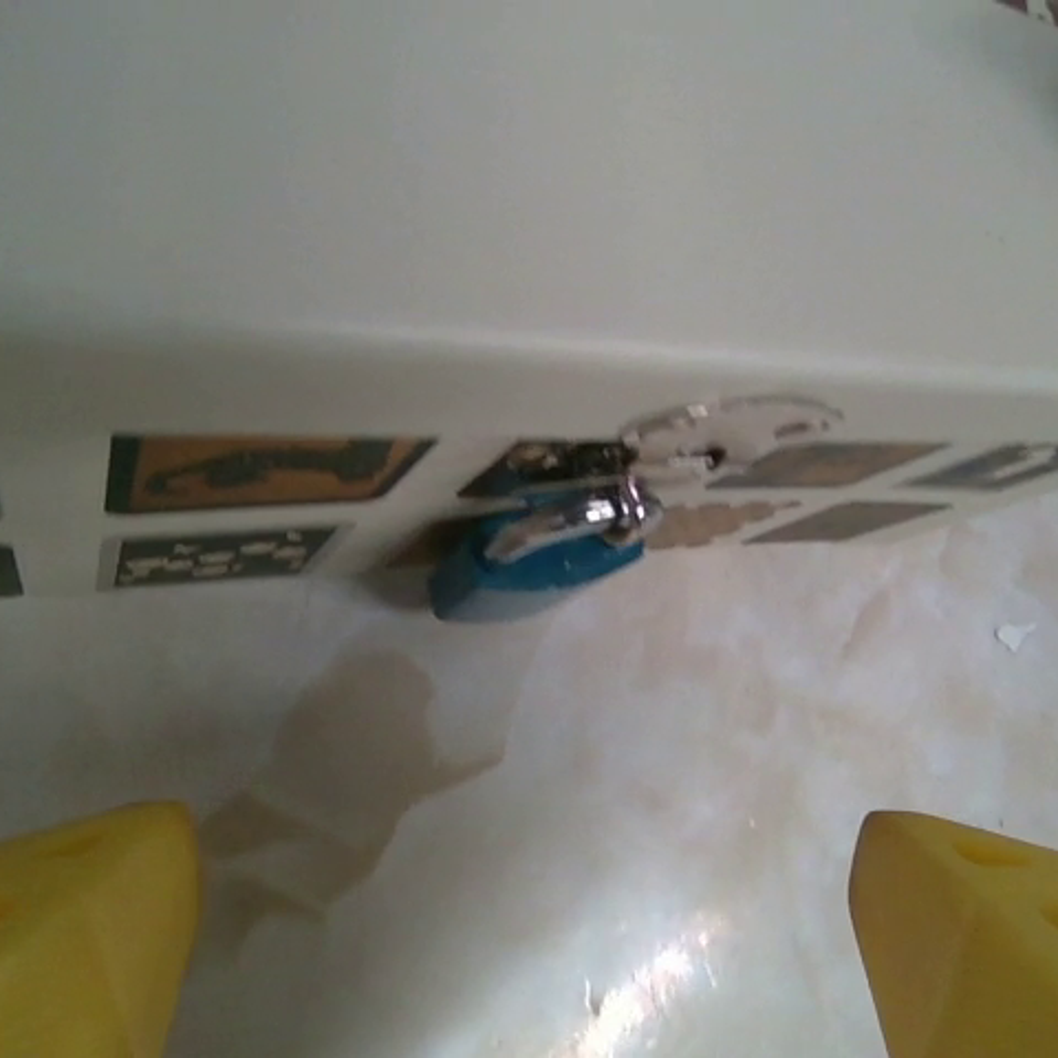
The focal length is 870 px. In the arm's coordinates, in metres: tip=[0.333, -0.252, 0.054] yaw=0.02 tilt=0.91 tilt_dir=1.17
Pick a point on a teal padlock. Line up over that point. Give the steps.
Teal padlock: pixel (523, 567)
Spot straight below the gripper: (400, 853)
Offset right in the picture ≈ 0.004 m
Offset up in the picture ≈ 0.035 m
Picture right, in the arm's axes = (cos(yaw), sin(yaw)) = (cos(0.02), sin(0.02)) = (1.000, 0.020)
Picture up, in the arm's axes = (-sin(yaw), cos(yaw)) = (-0.020, 1.000)
Move = offset right × picture right + offset up × picture up = 0.004 × (1.000, 0.020) + 0.035 × (-0.020, 1.000) = (0.003, 0.035) m
New position = tip + move = (0.333, -0.252) + (0.003, 0.035) = (0.336, -0.217) m
Length of the move = √(0.003² + 0.035²) = 0.035 m
Lined up to begin with (within 0.02 m)? 0.035 ≥ 0.02, so no
